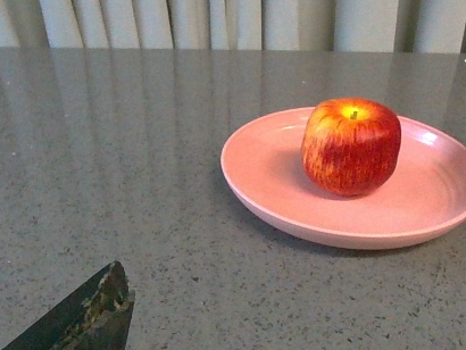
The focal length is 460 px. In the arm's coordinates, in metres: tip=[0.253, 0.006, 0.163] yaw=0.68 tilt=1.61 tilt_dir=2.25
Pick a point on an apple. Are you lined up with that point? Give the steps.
Apple: at (351, 138)
Spot straight below the gripper: below the picture
Gap right in the picture ≈ 0.049 m
Gap up in the picture ≈ 0.196 m
Picture right, in the arm's axes = (cos(yaw), sin(yaw)) = (cos(0.68), sin(0.68)) = (0.778, 0.629)
Picture up, in the arm's axes = (-sin(yaw), cos(yaw)) = (-0.629, 0.778)
Move = gap right · picture right + gap up · picture up = 0.049 · (0.778, 0.629) + 0.196 · (-0.629, 0.778) = (-0.085, 0.183) m
New position = tip + move = (0.253, 0.006) + (-0.085, 0.183) = (0.168, 0.189) m
Distance to move = √((-0.085)² + 0.183²) = 0.202 m
Lined up (within 0.02 m)? 0.202 ≥ 0.02, so no
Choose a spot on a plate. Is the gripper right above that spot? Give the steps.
Plate: at (434, 189)
Spot straight below the gripper: below the picture
Gap right in the picture ≈ 0.123 m
Gap up in the picture ≈ 0.220 m
Picture right, in the arm's axes = (cos(yaw), sin(yaw)) = (cos(0.68), sin(0.68)) = (0.778, 0.629)
Picture up, in the arm's axes = (-sin(yaw), cos(yaw)) = (-0.629, 0.778)
Move = gap right · picture right + gap up · picture up = 0.123 · (0.778, 0.629) + 0.220 · (-0.629, 0.778) = (-0.043, 0.249) m
New position = tip + move = (0.253, 0.006) + (-0.043, 0.249) = (0.210, 0.255) m
Distance to move = √((-0.043)² + 0.249²) = 0.253 m
Lined up (within 0.02 m)? 0.253 ≥ 0.02, so no
